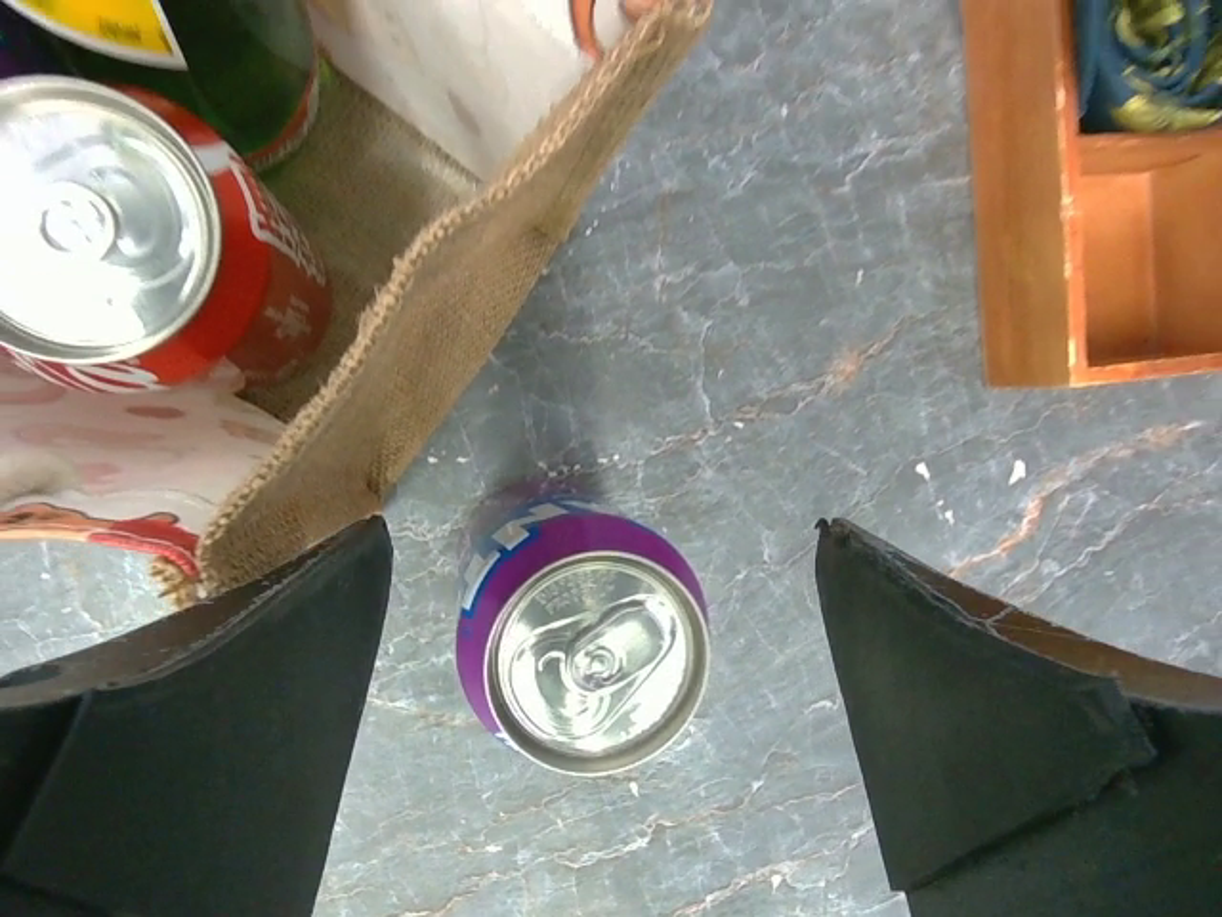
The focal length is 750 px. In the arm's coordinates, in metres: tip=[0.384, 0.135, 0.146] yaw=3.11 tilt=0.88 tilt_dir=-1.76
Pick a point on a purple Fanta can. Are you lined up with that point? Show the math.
Purple Fanta can: pixel (583, 629)
Spot straight below the gripper: (578, 528)
Error right in the picture ≈ 0.001 m
Error up in the picture ≈ -0.023 m
Picture right, in the arm's axes = (cos(yaw), sin(yaw)) = (cos(3.11), sin(3.11)) = (-1.000, 0.032)
Picture up, in the arm's axes = (-sin(yaw), cos(yaw)) = (-0.032, -1.000)
Move = error right × picture right + error up × picture up = 0.001 × (-1.000, 0.032) + (-0.023) × (-0.032, -1.000) = (0.000, 0.023) m
Goal = tip + move = (0.384, 0.135) + (0.000, 0.023) = (0.384, 0.158) m
Length of the move = √(0.000² + 0.023²) = 0.023 m
Lined up (within 0.02 m)? 0.023 ≥ 0.02, so no
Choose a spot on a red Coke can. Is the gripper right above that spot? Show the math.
Red Coke can: pixel (155, 266)
Spot straight below the gripper: (578, 528)
Error right in the picture ≈ -0.087 m
Error up in the picture ≈ 0.055 m
Picture right, in the arm's axes = (cos(yaw), sin(yaw)) = (cos(3.11), sin(3.11)) = (-1.000, 0.032)
Picture up, in the arm's axes = (-sin(yaw), cos(yaw)) = (-0.032, -1.000)
Move = error right × picture right + error up × picture up = -0.087 × (-1.000, 0.032) + 0.055 × (-0.032, -1.000) = (0.085, -0.058) m
Goal = tip + move = (0.384, 0.135) + (0.085, -0.058) = (0.469, 0.077) m
Length of the move = √(0.085² + (-0.058)²) = 0.103 m
Lined up (within 0.02 m)? 0.103 ≥ 0.02, so no
